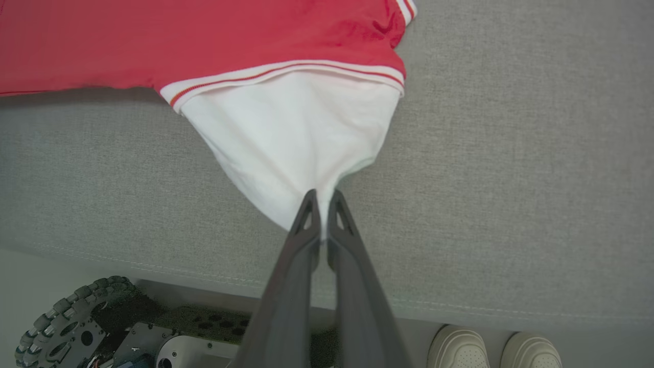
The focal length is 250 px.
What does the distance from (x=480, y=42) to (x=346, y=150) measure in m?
0.14

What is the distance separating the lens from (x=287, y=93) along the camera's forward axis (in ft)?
0.50

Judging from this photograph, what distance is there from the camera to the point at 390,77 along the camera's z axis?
6.12 inches

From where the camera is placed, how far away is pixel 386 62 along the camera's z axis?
0.518ft

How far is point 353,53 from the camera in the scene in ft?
0.53

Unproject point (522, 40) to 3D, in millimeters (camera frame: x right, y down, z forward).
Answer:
(145, -104, 178)

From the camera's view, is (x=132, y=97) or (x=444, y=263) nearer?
(x=444, y=263)

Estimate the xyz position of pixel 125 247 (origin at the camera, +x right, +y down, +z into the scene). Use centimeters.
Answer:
(-16.3, 5.4, 19.8)

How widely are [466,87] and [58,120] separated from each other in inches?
13.10

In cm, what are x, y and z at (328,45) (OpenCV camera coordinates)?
(0.1, -9.0, 16.5)

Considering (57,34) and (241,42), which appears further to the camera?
(57,34)

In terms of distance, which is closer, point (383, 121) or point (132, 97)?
point (383, 121)

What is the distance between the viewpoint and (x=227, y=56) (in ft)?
0.55

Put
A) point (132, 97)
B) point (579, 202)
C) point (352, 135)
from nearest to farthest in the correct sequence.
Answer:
point (352, 135)
point (579, 202)
point (132, 97)

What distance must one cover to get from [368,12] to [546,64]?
0.14 meters

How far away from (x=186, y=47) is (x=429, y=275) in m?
0.24

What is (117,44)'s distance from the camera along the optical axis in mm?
188

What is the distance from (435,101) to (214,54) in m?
0.16

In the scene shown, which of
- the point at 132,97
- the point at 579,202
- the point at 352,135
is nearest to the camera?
the point at 352,135

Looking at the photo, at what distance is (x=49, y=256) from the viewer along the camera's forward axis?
0.674 feet

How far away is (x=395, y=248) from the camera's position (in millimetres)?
177

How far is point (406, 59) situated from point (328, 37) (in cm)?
6.0

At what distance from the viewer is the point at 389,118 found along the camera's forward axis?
0.15m
